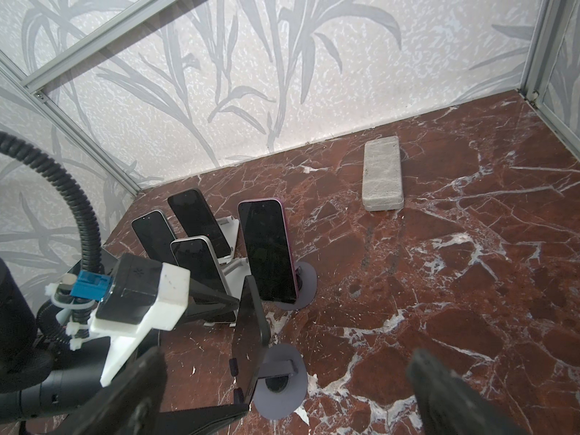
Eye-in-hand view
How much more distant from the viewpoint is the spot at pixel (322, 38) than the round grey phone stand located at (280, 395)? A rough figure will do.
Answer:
21 centimetres.
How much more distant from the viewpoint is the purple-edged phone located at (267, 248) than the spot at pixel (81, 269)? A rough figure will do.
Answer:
20 centimetres.
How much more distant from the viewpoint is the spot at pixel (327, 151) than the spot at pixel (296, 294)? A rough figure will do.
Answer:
27 centimetres.
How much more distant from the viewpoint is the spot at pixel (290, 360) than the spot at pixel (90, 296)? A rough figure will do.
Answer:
19 centimetres.
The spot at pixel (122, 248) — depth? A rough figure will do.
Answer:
70 centimetres.
